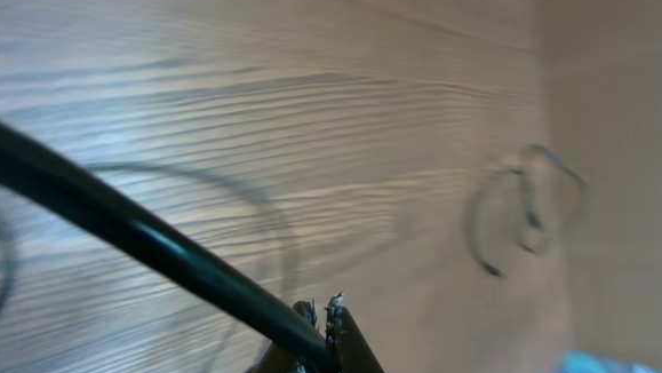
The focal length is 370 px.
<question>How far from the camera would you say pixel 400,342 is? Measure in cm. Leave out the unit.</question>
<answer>43.5</answer>
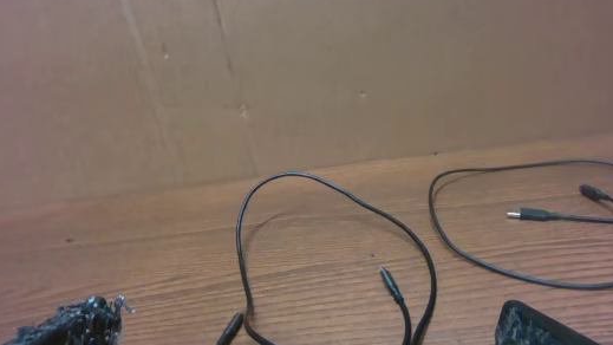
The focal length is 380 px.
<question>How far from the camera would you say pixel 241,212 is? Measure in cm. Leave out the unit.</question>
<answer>51.8</answer>
